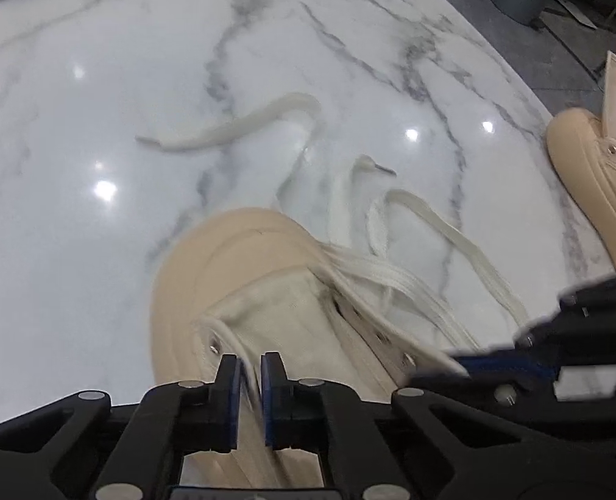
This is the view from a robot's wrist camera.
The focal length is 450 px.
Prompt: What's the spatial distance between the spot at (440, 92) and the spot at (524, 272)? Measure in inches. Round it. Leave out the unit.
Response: 8

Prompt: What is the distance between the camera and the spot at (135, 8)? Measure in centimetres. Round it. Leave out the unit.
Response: 37

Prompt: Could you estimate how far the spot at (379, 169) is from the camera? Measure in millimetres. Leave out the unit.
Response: 343

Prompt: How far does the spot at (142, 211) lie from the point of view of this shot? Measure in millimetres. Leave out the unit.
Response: 271

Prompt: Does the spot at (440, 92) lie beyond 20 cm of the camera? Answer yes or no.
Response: yes

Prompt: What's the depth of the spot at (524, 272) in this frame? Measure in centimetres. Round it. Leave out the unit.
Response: 34

